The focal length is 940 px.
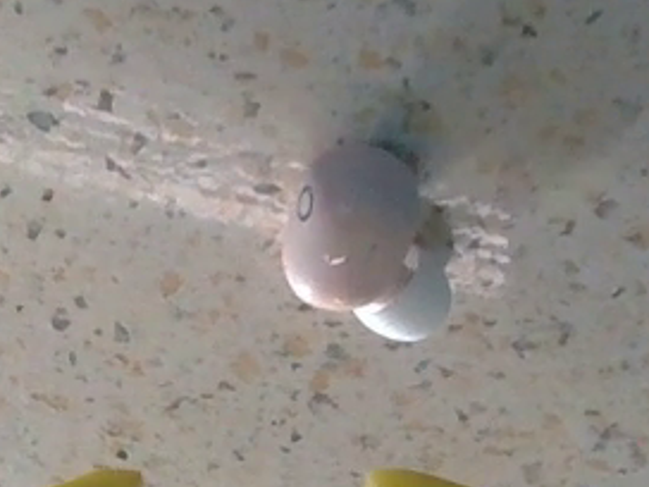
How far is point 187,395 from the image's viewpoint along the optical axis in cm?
14.6

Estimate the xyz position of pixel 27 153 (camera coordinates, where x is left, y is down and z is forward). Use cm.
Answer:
(4.2, -1.2, 12.7)

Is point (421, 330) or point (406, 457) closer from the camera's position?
point (421, 330)

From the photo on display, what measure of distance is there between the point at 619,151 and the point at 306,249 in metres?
0.04

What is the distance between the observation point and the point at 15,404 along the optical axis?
0.15 meters

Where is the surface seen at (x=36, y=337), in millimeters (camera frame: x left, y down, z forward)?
(45, 15, 145)

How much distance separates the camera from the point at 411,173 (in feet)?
0.39

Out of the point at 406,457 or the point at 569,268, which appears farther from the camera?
the point at 406,457

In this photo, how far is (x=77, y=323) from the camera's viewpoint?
14.2 centimetres

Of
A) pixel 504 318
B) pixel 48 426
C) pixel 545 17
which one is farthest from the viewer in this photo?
pixel 48 426

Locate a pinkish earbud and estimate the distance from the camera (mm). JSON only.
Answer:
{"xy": [351, 223], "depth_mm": 115}

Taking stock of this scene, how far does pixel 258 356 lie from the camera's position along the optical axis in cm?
14.0

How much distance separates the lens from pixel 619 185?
116 millimetres

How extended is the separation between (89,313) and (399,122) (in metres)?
0.06

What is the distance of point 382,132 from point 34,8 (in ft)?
0.15

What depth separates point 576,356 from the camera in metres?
0.13

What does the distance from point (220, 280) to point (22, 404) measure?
0.05 meters

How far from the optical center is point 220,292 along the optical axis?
0.442 feet
